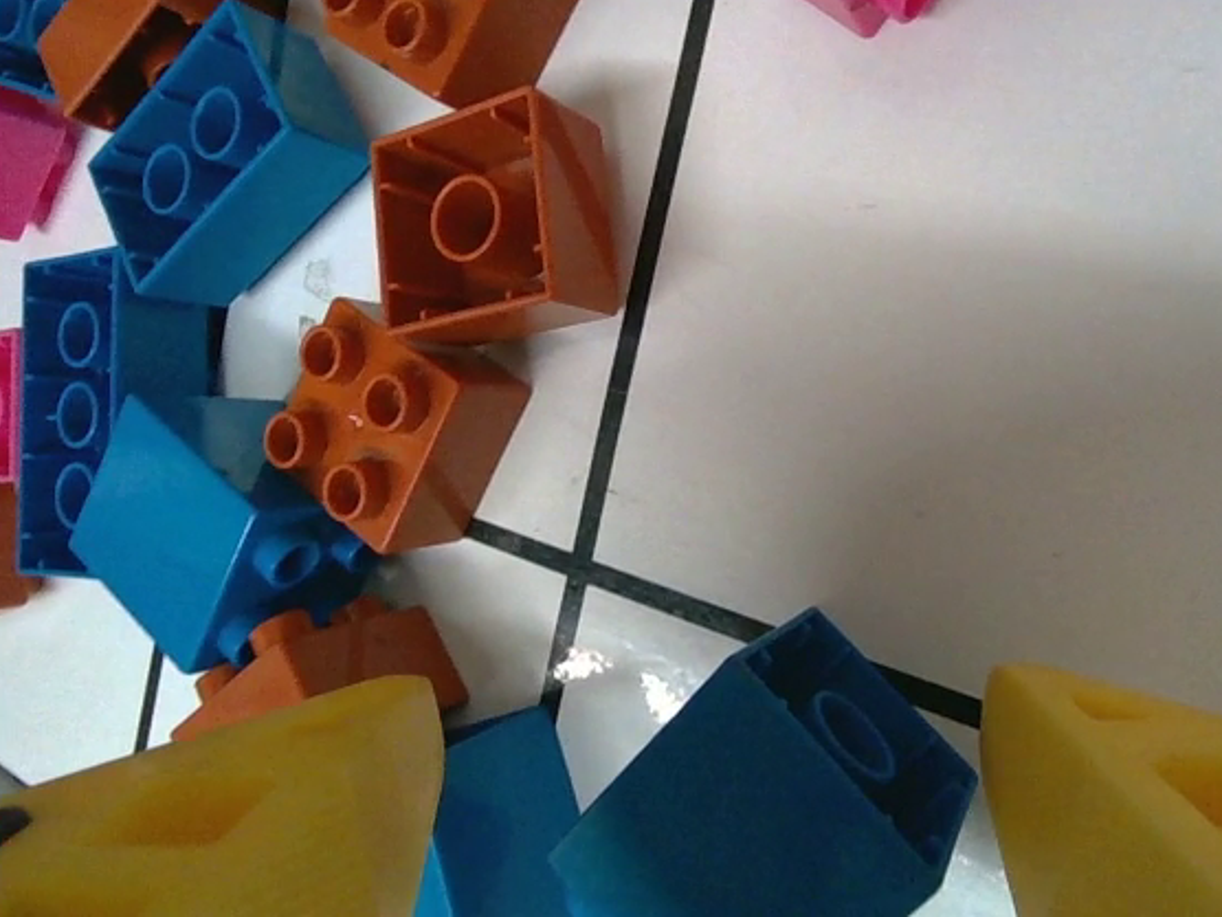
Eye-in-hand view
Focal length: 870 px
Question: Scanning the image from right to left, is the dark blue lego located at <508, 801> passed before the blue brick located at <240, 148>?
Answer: yes

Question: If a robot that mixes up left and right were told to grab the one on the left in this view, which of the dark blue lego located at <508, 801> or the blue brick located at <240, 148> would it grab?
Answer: the dark blue lego

